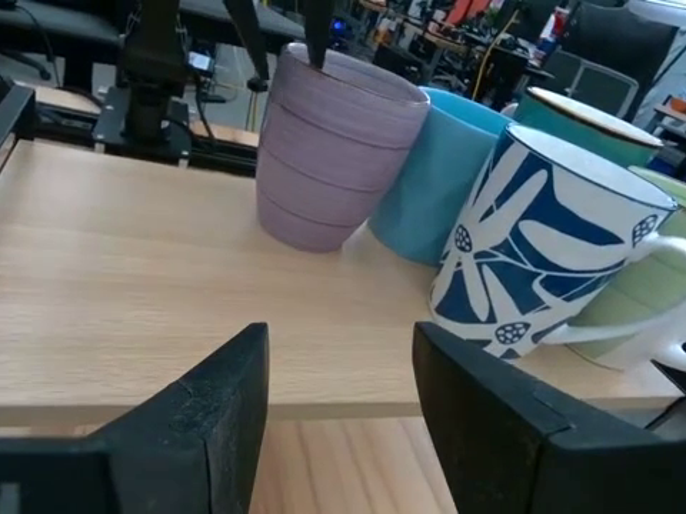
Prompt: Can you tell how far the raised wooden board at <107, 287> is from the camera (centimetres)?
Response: 20.2

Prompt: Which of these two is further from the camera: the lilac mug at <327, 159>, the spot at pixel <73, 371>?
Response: lilac mug at <327, 159>

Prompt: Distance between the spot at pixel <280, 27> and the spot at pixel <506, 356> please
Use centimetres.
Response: 97.7

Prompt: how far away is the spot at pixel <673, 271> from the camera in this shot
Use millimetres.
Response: 221

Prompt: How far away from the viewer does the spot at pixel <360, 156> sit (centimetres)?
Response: 24.3

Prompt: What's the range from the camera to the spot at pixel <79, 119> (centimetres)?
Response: 60.4

